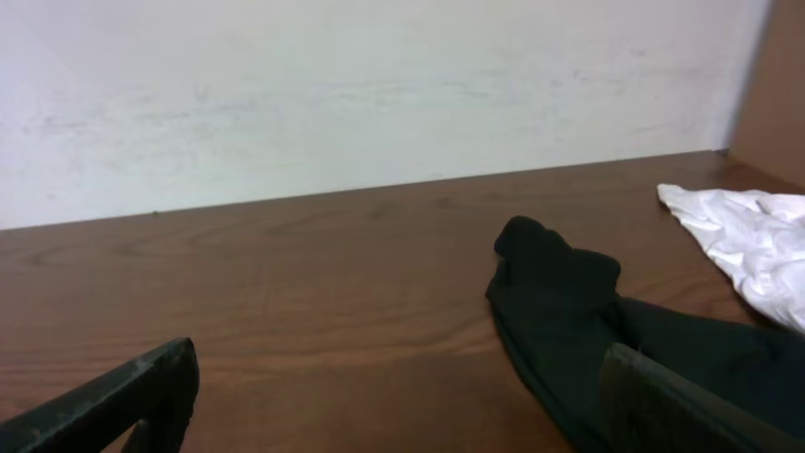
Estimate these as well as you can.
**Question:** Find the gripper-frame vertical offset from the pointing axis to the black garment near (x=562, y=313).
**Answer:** Down 118 millimeters.

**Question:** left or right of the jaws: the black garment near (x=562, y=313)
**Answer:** right

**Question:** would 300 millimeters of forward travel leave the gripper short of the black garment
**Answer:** No.

